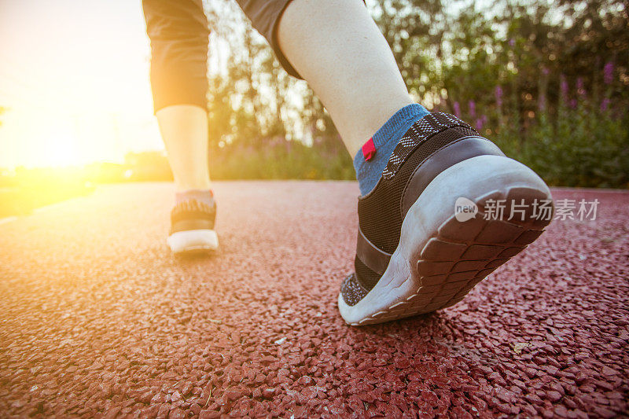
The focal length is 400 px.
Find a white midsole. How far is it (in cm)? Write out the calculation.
Position in the image: (429, 223)
Opposite edges: (344, 319), (502, 157)
Span in pixels = √((502 - 344)² + (319 - 157)²) = 226 px
Real span ≈ 17.4 cm
Depth = focal length × real span / span in pixels = 400 × 17.4 / 226 = 30.8 cm
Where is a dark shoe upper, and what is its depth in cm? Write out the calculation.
Position in the image: (404, 191)
Opposite edges: (341, 293), (454, 117)
Span in pixels = √((454 - 341)² + (293 - 117)²) = 209 px
Real span ≈ 18.7 cm
Depth = focal length × real span / span in pixels = 400 × 18.7 / 209 = 35.8 cm
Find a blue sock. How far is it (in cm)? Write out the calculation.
Position in the image: (384, 146)
Opposite edges: (358, 186), (415, 103)
Span in pixels = √((415 - 358)² + (186 - 103)²) = 101 px
Real span ≈ 9.4 cm
Depth = focal length × real span / span in pixels = 400 × 9.4 / 101 = 37.2 cm
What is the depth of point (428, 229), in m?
0.306
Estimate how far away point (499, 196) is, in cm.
27.9
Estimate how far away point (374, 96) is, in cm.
37.3
